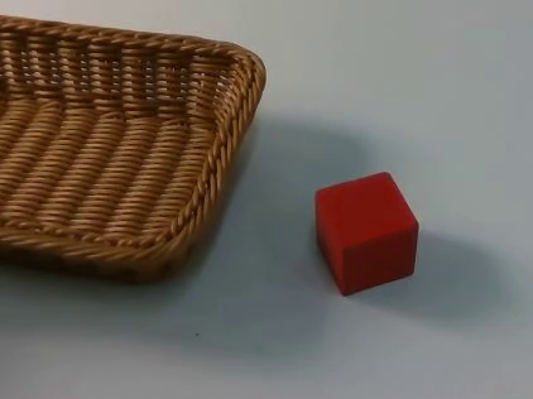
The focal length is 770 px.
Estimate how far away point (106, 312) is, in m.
0.476
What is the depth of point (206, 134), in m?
0.567
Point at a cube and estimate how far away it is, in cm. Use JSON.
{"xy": [365, 234], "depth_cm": 44.6}
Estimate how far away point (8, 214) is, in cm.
51.7
